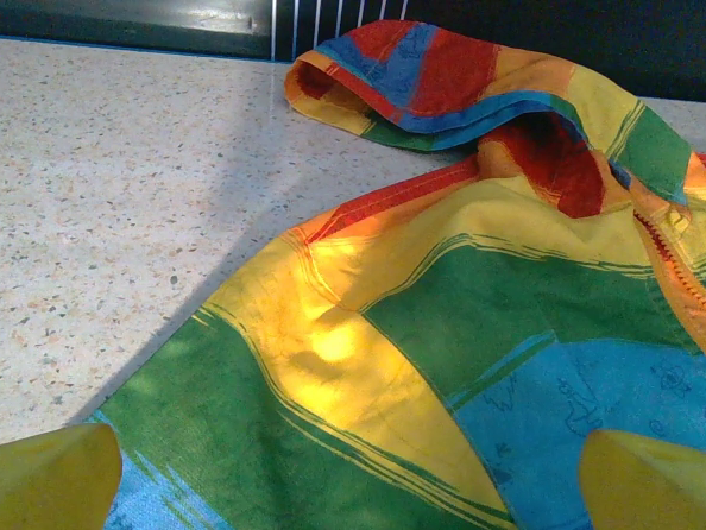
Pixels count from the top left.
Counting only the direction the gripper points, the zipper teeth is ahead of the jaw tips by 179 mm.
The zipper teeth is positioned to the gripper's right.
